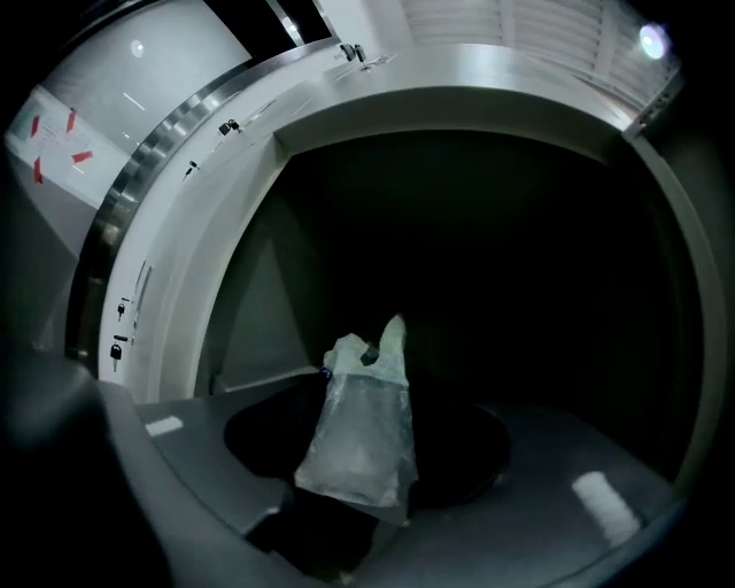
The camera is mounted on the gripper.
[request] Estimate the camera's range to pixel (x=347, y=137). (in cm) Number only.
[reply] 10.0
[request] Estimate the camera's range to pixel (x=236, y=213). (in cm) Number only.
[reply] 10.2
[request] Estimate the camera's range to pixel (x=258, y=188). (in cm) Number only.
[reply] 11.1
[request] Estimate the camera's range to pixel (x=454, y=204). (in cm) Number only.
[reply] 14.0
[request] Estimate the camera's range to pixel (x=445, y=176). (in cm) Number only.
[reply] 11.4
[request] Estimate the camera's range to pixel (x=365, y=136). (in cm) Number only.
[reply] 9.6
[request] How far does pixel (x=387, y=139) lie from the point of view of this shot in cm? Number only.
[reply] 9.6
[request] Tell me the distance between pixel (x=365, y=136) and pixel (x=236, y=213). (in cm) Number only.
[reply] 10.7
